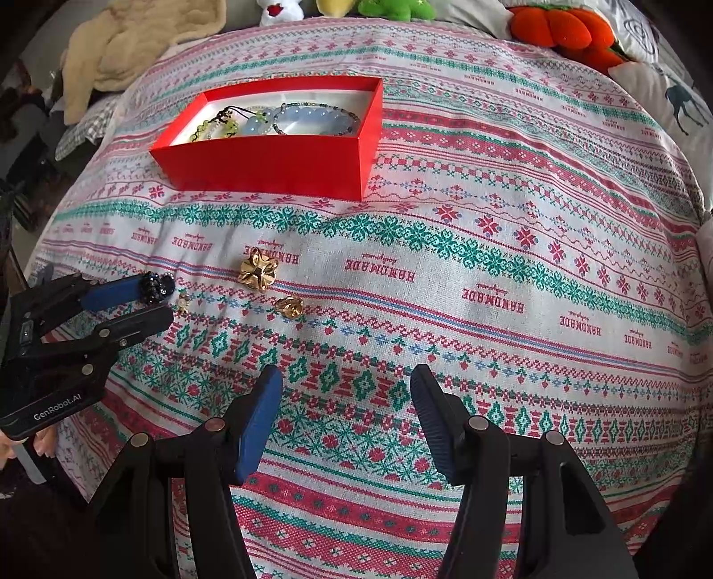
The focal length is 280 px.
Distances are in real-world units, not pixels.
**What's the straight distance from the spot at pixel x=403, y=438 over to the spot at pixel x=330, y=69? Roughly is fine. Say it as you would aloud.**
Fifteen inches.

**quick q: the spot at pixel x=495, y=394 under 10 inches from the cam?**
Yes.

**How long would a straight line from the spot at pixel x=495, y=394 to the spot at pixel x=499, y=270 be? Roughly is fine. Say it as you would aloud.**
Three inches.

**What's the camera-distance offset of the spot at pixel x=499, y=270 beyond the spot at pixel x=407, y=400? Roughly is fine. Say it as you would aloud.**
One inch.

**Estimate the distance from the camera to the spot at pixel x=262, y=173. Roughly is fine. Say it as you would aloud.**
Seven inches.

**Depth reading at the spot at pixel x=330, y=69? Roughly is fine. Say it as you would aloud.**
Ten inches.

